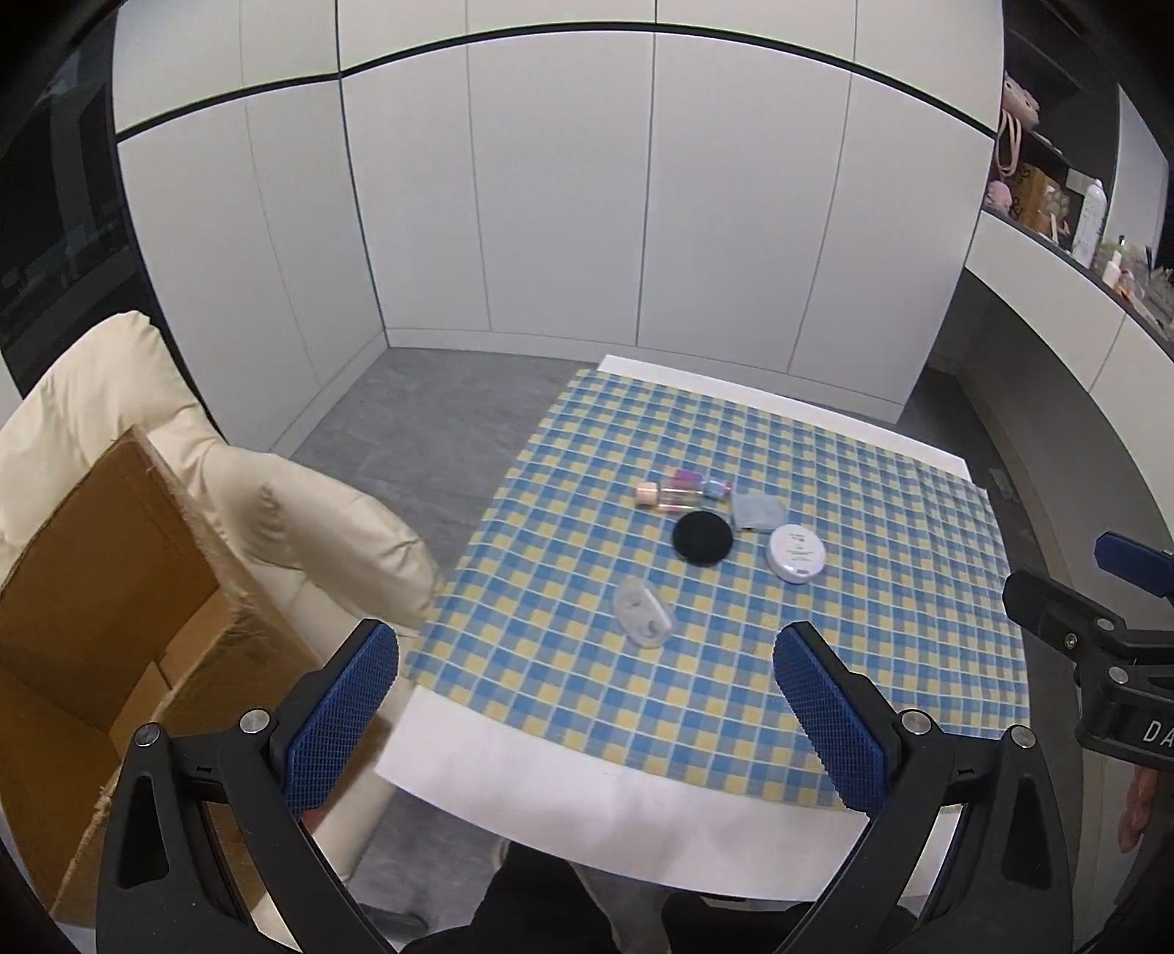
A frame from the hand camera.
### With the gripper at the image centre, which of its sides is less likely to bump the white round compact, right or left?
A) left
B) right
A

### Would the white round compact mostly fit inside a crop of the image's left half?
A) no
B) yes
A

